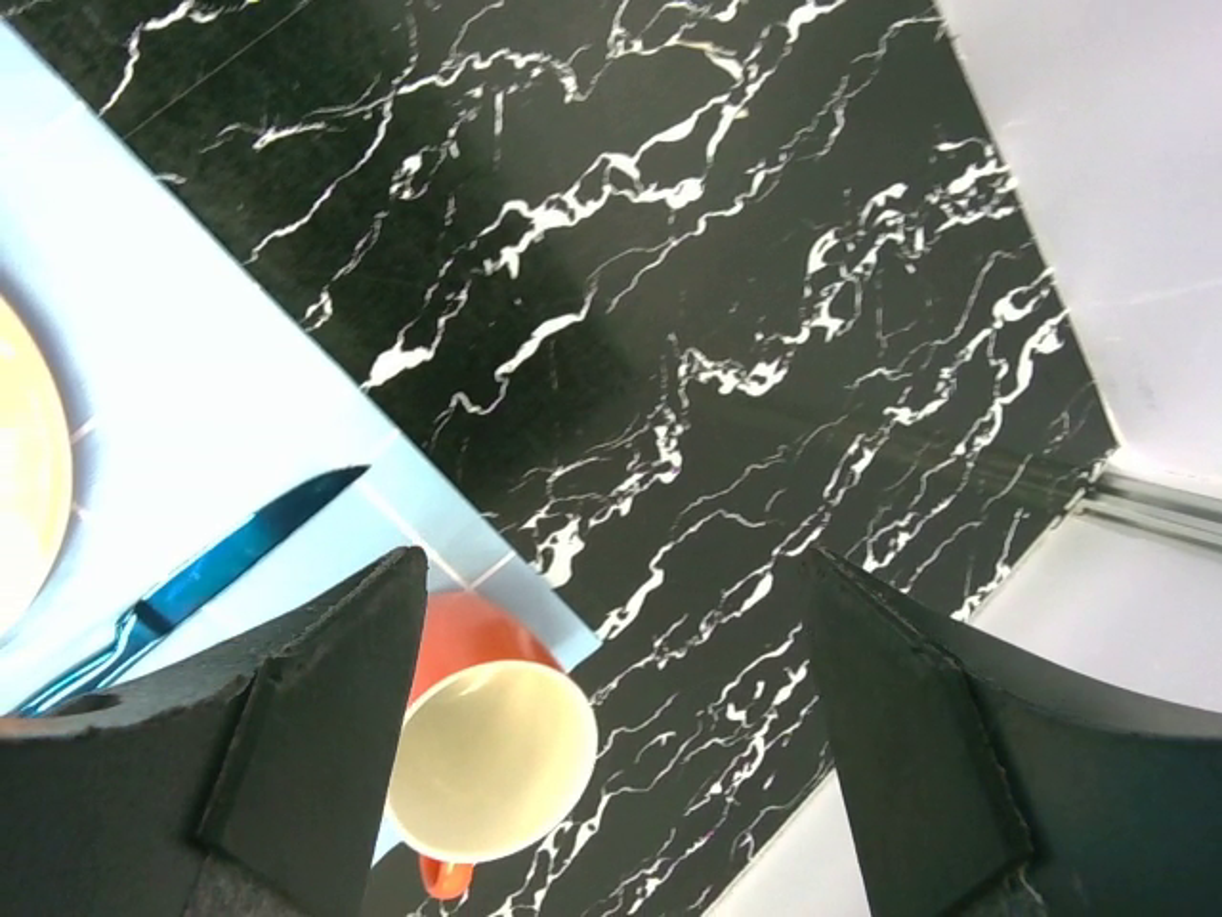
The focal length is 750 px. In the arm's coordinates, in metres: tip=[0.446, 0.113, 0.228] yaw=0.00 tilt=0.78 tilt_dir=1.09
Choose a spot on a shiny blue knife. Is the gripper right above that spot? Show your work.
Shiny blue knife: pixel (210, 574)
Spot straight below the gripper: (420, 425)
Error right in the picture ≈ -0.092 m
Error up in the picture ≈ -0.058 m
Picture right, in the arm's axes = (cos(yaw), sin(yaw)) = (cos(0.00), sin(0.00)) = (1.000, 0.000)
Picture up, in the arm's axes = (-sin(yaw), cos(yaw)) = (0.000, 1.000)
Move = error right × picture right + error up × picture up = -0.092 × (1.000, 0.000) + (-0.058) × (0.000, 1.000) = (-0.092, -0.058) m
New position = tip + move = (0.446, 0.113) + (-0.092, -0.058) = (0.354, 0.055) m
Distance to move = √((-0.092)² + (-0.058)²) = 0.109 m
Lined up (within 0.02 m)? 0.109 ≥ 0.02, so no
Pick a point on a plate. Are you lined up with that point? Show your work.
Plate: pixel (35, 447)
Spot straight below the gripper: (420, 425)
Error right in the picture ≈ -0.144 m
Error up in the picture ≈ 0.002 m
Picture right, in the arm's axes = (cos(yaw), sin(yaw)) = (cos(0.00), sin(0.00)) = (1.000, 0.000)
Picture up, in the arm's axes = (-sin(yaw), cos(yaw)) = (0.000, 1.000)
Move = error right × picture right + error up × picture up = -0.144 × (1.000, 0.000) + 0.002 × (0.000, 1.000) = (-0.144, 0.002) m
New position = tip + move = (0.446, 0.113) + (-0.144, 0.002) = (0.302, 0.115) m
Distance to move = √((-0.144)² + 0.002²) = 0.144 m
Lined up (within 0.02 m)? 0.144 ≥ 0.02, so no
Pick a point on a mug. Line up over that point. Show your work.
Mug: pixel (499, 736)
Spot straight below the gripper: (420, 425)
Error right in the picture ≈ 0.016 m
Error up in the picture ≈ -0.130 m
Picture right, in the arm's axes = (cos(yaw), sin(yaw)) = (cos(0.00), sin(0.00)) = (1.000, 0.000)
Picture up, in the arm's axes = (-sin(yaw), cos(yaw)) = (0.000, 1.000)
Move = error right × picture right + error up × picture up = 0.016 × (1.000, 0.000) + (-0.130) × (0.000, 1.000) = (0.016, -0.130) m
New position = tip + move = (0.446, 0.113) + (0.016, -0.130) = (0.462, -0.017) m
Distance to move = √(0.016² + (-0.130)²) = 0.131 m
Lined up already (within 0.02 m)? 0.131 ≥ 0.02, so no
